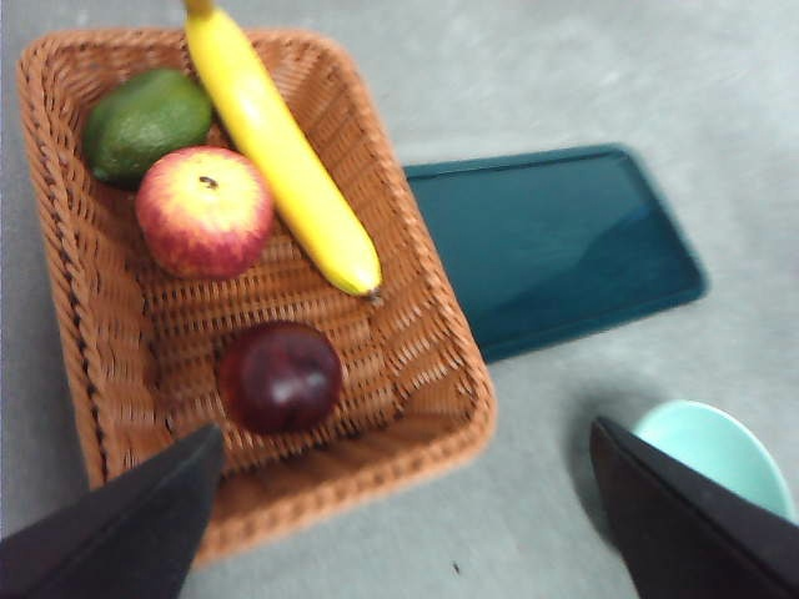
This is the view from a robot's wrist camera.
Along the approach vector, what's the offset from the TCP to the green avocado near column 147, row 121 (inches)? That'd be 8.7 in.
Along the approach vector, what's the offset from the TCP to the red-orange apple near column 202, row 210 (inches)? That'd be 7.0 in.
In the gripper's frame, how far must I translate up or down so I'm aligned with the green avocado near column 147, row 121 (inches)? You'd move 2.1 in up.
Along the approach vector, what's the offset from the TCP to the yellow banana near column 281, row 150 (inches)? That'd be 9.7 in.
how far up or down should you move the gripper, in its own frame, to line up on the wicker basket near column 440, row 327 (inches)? It's 2.3 in down.
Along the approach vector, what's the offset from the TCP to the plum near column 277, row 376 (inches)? That'd be 5.4 in.
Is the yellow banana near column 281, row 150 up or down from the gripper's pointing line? Move the gripper up.
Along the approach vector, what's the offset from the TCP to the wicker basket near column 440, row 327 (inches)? That'd be 7.7 in.
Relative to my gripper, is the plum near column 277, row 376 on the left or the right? Should be left.
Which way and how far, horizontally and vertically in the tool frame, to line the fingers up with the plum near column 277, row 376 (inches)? The gripper should go 2.5 in left and 2.3 in down.
